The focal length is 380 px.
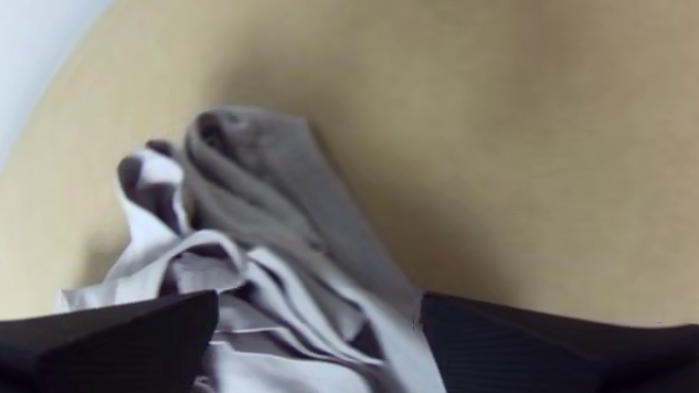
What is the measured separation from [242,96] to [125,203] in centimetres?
10.3

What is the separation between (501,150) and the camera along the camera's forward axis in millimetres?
178

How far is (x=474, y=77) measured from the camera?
182 mm

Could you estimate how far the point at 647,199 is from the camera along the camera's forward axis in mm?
156

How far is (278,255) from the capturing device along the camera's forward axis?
145 millimetres

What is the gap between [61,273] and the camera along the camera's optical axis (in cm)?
26.1

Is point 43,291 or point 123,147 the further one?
point 43,291

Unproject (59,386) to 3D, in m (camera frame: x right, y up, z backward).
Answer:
(-0.042, -0.028, -0.038)

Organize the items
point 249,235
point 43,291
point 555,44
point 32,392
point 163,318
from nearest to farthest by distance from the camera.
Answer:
point 32,392 < point 163,318 < point 249,235 < point 555,44 < point 43,291

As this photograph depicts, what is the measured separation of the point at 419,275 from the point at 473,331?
0.344ft

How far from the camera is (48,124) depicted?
274 millimetres

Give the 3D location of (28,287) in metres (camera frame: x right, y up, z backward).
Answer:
(-0.327, -0.094, -0.280)

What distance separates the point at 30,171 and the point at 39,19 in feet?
0.498

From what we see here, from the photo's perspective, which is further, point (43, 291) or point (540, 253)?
point (43, 291)

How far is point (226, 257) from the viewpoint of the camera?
139mm

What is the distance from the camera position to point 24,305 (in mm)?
283

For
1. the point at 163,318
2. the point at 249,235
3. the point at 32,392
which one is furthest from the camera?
the point at 249,235

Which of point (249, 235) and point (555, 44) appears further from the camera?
point (555, 44)

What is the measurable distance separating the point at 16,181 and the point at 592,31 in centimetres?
50.8

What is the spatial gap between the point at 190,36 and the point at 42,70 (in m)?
0.202

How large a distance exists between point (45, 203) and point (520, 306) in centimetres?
38.0

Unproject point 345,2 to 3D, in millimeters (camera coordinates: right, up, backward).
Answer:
(-1, 113, -202)

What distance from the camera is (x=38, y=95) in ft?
0.956
